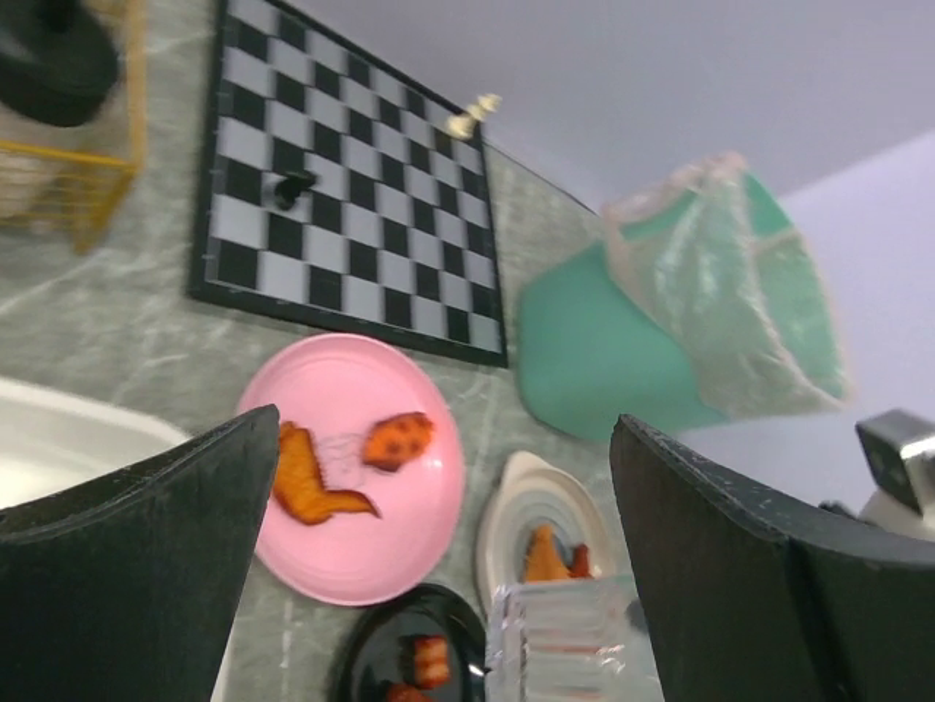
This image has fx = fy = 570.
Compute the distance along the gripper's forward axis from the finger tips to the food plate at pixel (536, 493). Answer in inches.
About 7.0 inches.
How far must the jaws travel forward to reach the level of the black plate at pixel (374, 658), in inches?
About 0.3 inches.
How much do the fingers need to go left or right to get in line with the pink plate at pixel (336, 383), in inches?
Left: 3.9 inches.
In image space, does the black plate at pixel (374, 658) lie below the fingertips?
Yes.
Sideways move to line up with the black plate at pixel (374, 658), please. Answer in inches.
Left: 2.3 inches.
